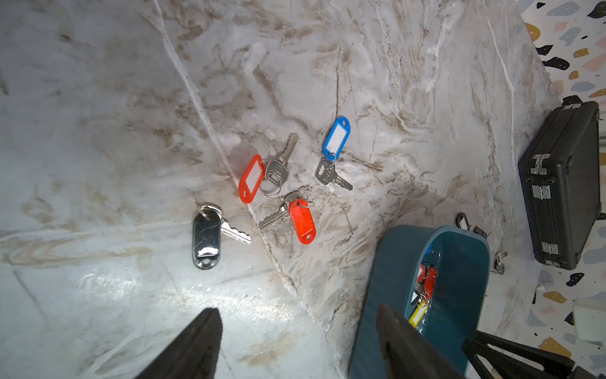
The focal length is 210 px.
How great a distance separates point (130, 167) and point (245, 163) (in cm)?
8.3

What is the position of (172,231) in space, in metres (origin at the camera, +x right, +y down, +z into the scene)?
(-0.102, 0.026, 0.171)

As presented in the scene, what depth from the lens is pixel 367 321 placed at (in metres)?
0.254

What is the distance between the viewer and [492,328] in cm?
46.9

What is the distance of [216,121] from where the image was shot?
0.176 metres

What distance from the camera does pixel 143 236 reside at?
16.2cm

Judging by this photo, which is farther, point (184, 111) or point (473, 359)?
point (473, 359)

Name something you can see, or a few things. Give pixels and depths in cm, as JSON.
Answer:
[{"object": "black-tagged key", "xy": [205, 236], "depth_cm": 17.9}, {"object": "blue-tagged key", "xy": [336, 138], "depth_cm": 22.7}]

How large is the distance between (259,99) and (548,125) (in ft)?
2.090

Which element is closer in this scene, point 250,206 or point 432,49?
point 250,206

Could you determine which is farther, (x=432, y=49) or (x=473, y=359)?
(x=432, y=49)

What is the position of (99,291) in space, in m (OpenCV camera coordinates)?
(-0.145, 0.064, 0.154)

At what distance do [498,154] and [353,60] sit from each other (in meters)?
0.360

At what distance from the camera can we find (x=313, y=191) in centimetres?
22.5

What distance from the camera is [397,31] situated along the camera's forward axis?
0.832 ft

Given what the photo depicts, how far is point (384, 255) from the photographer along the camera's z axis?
25.6cm

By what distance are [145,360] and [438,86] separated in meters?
0.437

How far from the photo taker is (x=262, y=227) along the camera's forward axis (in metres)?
0.204
